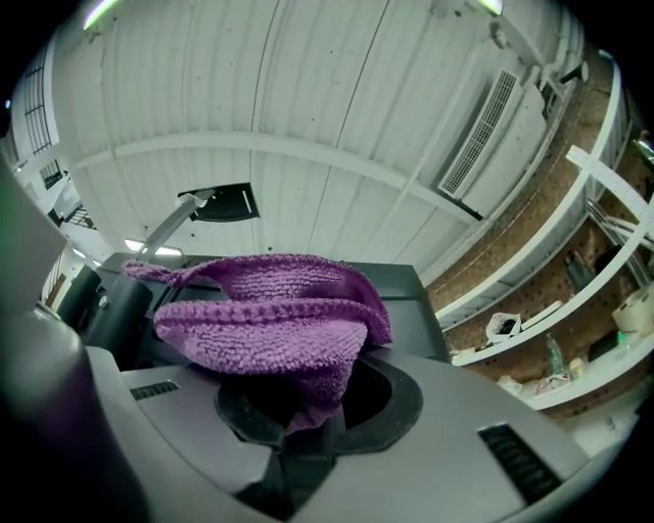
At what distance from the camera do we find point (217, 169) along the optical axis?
117.2 cm

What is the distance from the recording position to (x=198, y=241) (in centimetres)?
185.0

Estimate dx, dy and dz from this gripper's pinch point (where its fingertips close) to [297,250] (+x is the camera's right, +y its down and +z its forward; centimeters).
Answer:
(-34.9, -21.8, 189.0)

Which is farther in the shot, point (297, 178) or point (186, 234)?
point (186, 234)

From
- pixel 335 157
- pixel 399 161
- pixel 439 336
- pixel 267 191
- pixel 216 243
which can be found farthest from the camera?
pixel 216 243

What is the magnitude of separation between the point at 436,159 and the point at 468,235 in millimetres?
983

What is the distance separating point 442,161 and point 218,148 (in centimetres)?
206.7

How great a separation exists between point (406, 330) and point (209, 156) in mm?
1843

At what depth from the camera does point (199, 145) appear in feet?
2.838

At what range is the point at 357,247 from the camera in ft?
6.371

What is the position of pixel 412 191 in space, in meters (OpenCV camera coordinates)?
(0.764, -0.630, 1.178)

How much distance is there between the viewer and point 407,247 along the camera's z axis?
6.296 feet

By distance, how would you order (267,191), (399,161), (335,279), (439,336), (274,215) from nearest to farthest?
(335,279), (439,336), (399,161), (267,191), (274,215)

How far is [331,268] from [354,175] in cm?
146.3

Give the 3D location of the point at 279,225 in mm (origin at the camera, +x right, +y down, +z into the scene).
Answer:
(-522, -438, 1702)

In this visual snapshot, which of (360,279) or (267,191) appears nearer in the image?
(360,279)

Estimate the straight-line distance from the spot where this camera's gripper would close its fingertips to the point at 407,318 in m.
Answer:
0.205

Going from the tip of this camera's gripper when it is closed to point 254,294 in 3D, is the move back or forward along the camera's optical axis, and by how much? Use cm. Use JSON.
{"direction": "back", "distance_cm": 4.3}

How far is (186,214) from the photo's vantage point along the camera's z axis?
249 millimetres

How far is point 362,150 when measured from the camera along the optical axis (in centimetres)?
111.4

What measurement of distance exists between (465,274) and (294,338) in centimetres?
217.7

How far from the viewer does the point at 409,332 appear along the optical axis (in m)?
0.222

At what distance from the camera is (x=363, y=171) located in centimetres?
108.6

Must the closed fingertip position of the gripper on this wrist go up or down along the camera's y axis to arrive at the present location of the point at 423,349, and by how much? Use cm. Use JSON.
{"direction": "down", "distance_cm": 8.3}

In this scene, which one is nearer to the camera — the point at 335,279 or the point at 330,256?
the point at 335,279

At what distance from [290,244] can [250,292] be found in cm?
191.3

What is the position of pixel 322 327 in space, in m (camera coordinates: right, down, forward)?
(-0.001, 0.029, 0.067)
